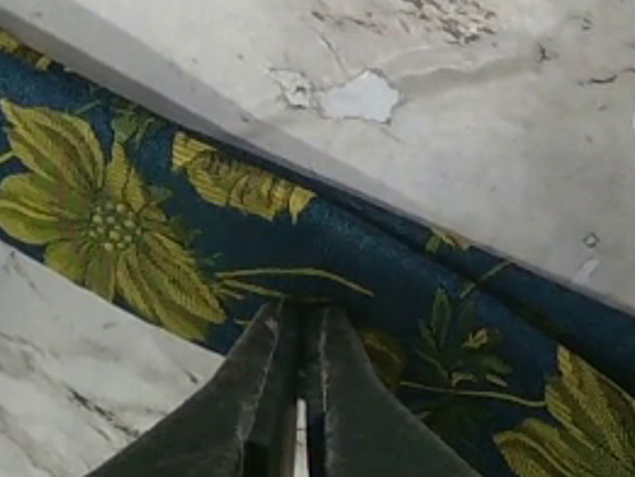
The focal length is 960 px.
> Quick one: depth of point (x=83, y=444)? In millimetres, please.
about 195 millimetres
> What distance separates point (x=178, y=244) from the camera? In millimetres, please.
about 151 millimetres
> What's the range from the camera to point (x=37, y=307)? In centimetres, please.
about 18.6 centimetres
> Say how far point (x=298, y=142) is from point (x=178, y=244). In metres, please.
about 0.025 metres
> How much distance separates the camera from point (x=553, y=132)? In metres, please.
about 0.127 metres
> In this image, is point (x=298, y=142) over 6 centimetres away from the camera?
yep
